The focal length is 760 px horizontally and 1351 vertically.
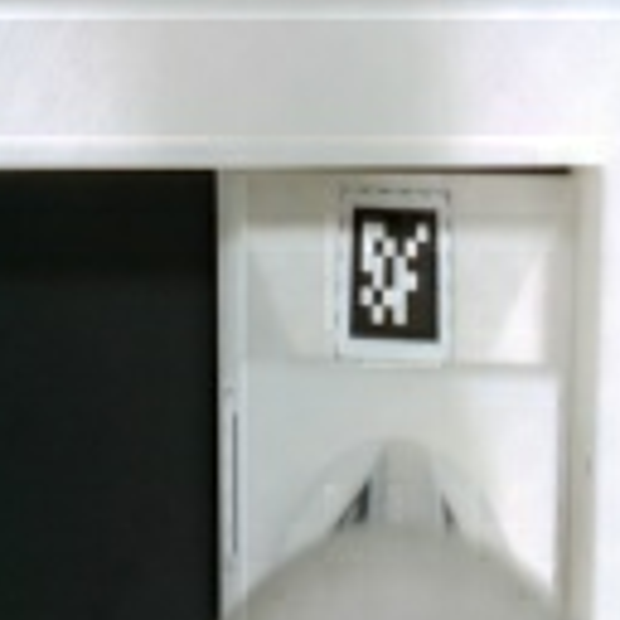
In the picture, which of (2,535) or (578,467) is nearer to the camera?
(578,467)

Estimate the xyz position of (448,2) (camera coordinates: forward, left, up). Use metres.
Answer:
(0.156, -0.028, 0.036)

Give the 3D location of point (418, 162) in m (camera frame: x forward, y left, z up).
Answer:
(0.159, -0.023, 0.018)

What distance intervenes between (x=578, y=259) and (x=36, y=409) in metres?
0.138

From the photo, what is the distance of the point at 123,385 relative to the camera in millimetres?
202

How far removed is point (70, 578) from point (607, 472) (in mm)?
137

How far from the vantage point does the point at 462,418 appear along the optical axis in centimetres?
18.0

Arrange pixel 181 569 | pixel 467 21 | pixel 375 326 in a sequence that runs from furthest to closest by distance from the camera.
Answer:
pixel 181 569 → pixel 375 326 → pixel 467 21

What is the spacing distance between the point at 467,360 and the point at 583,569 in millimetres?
38

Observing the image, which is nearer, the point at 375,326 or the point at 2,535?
the point at 375,326

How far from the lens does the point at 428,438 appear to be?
18.1 centimetres

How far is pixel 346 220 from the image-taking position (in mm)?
179

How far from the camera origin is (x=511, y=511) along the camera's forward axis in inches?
7.18

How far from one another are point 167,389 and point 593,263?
0.107 metres

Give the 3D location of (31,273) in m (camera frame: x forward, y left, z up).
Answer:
(0.202, 0.071, 0.005)

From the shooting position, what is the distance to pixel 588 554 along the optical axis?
0.167 metres

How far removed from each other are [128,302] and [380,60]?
0.260 feet

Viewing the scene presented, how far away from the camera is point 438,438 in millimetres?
181

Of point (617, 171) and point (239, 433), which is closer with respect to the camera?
point (617, 171)

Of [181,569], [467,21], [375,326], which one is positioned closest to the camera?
[467,21]

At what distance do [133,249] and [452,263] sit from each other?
0.081m

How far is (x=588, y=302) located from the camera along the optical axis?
0.543 ft

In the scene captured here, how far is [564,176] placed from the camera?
0.570 feet
